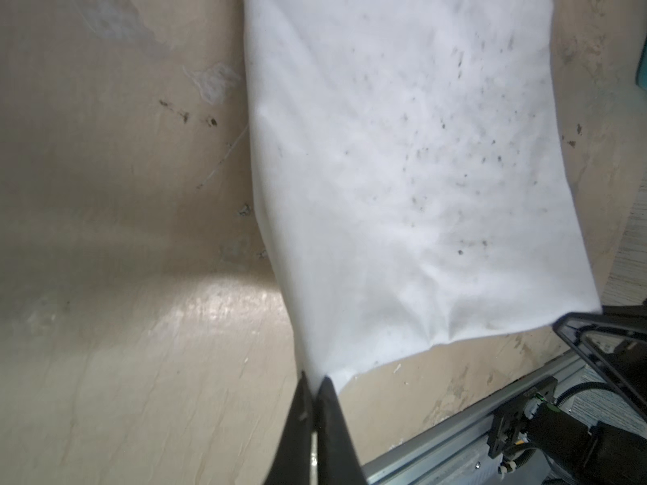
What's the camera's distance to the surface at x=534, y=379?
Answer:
Around 16.9 inches
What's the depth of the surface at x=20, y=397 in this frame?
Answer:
Around 3.9 inches
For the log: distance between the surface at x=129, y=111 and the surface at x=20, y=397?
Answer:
Around 4.2 inches
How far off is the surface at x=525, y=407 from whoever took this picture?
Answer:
Around 16.1 inches
